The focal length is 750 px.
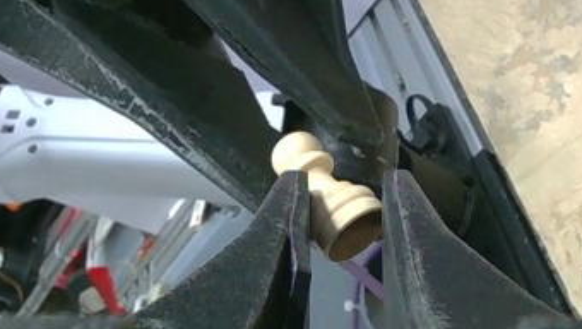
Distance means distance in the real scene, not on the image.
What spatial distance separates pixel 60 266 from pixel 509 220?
50.04 inches

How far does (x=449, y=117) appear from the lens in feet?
1.848

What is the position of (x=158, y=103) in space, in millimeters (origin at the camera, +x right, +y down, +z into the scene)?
(-29, -14, 169)

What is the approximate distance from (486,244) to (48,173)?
0.278 meters

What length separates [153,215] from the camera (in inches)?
43.09

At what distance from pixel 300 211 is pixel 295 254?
0.017 m

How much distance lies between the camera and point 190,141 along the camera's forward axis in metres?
0.169

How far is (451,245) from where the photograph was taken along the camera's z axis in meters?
0.101

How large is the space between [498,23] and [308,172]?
1.498ft

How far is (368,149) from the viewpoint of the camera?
16.5cm

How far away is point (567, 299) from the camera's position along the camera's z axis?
424 mm

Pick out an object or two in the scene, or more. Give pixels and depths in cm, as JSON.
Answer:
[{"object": "pale pawn", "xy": [329, 194], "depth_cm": 14.2}]

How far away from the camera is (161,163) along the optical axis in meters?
0.454

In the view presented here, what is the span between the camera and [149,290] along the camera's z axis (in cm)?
98.4

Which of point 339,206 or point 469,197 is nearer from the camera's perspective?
point 339,206

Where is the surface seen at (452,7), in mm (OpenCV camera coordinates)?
(141, -136, 628)

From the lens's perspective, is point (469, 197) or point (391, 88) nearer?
point (469, 197)

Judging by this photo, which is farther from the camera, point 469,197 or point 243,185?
point 469,197
